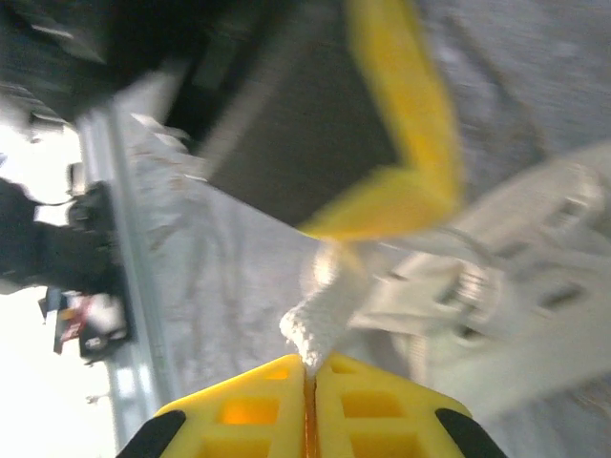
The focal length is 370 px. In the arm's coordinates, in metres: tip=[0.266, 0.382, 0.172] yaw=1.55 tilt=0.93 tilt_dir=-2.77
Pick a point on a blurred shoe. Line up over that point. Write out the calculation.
Blurred shoe: at (535, 286)
Going straight down, the gripper lands at: (428, 375)
Offset right in the picture ≈ 0.059 m
Offset up in the picture ≈ 0.031 m
Picture right, in the arm's axes = (cos(yaw), sin(yaw)) = (cos(1.55), sin(1.55)) = (0.021, 1.000)
Picture up, in the arm's axes = (-sin(yaw), cos(yaw)) = (-1.000, 0.021)
Move = offset right × picture right + offset up × picture up = 0.059 × (0.021, 1.000) + 0.031 × (-1.000, 0.021) = (-0.030, 0.060) m
New position = tip + move = (0.266, 0.382) + (-0.030, 0.060) = (0.236, 0.442) m
Distance to move = √((-0.030)² + 0.060²) = 0.067 m
Lined up before the move (within 0.02 m)? 0.067 ≥ 0.02, so no
